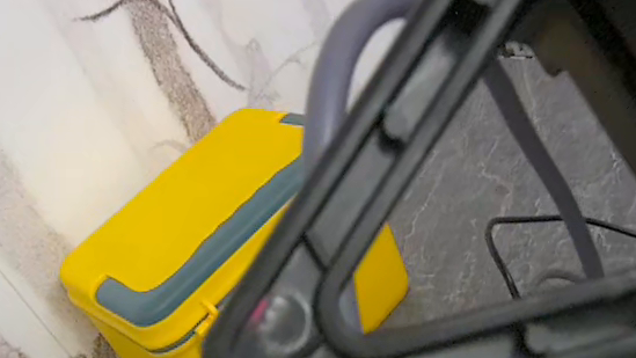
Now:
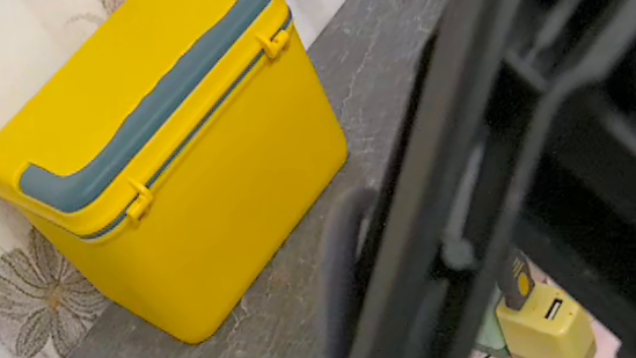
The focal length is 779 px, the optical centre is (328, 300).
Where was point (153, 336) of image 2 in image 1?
out of view
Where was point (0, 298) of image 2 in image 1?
out of view
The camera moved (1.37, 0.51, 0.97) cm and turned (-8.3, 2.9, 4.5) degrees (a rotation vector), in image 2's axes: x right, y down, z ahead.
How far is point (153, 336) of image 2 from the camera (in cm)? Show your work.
Same point in image 1: out of view, so can't triangulate
Estimated depth ~ 60.7 cm
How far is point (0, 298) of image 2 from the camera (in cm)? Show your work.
Same point in image 1: out of view, so can't triangulate
Estimated depth ~ 63.5 cm
